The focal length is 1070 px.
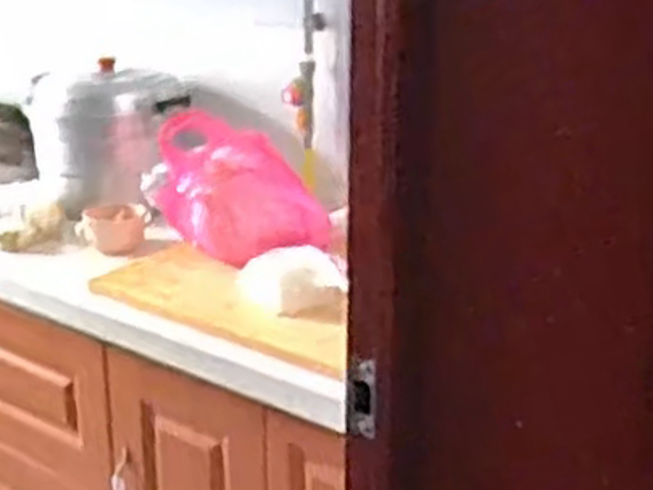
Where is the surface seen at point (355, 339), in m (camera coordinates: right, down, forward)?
(0.023, 0.076, 0.869)

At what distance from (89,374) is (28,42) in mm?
1086

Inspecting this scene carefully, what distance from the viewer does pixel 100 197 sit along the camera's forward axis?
193.6cm

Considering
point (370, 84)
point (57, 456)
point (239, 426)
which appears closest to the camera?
point (370, 84)

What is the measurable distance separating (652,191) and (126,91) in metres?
1.35

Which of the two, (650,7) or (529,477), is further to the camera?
(529,477)

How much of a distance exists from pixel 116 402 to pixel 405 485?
33.17 inches

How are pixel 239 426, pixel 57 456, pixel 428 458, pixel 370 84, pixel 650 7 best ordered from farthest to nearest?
pixel 57 456
pixel 239 426
pixel 428 458
pixel 370 84
pixel 650 7

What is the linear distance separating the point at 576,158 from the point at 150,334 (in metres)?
0.91

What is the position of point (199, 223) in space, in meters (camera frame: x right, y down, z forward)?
(-0.196, -0.033, 1.627)

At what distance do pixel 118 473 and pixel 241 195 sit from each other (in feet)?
1.59

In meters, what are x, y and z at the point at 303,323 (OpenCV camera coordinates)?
(-0.032, 0.108, 1.492)

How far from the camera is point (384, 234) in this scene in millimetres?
813

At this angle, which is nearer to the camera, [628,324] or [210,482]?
[628,324]

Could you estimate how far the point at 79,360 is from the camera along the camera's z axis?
166.8 centimetres

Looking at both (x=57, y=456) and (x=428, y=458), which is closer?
(x=428, y=458)

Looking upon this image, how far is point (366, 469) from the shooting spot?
2.983ft

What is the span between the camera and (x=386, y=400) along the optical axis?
87.1 centimetres

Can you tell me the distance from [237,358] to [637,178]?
0.83 metres

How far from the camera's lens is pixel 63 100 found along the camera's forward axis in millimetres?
1941

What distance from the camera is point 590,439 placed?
0.82 meters

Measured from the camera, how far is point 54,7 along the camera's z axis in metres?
2.43

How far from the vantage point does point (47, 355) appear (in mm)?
1695
